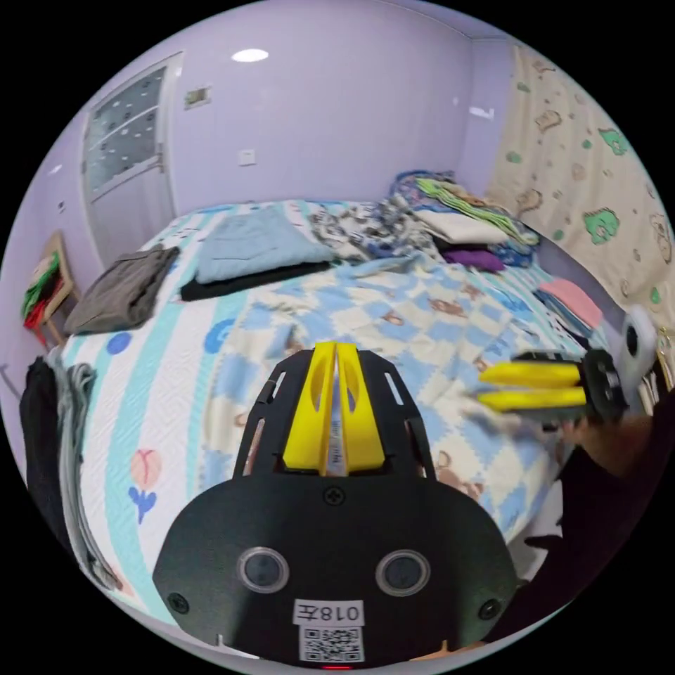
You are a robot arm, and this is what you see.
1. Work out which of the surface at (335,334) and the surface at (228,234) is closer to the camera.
The surface at (335,334).
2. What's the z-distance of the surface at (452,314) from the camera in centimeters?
Roughly 43.5cm.
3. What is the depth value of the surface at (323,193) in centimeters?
Roughly 128.2cm.
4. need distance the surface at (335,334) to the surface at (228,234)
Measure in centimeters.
Roughly 51.8cm.
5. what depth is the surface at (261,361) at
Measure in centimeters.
Roughly 29.2cm.
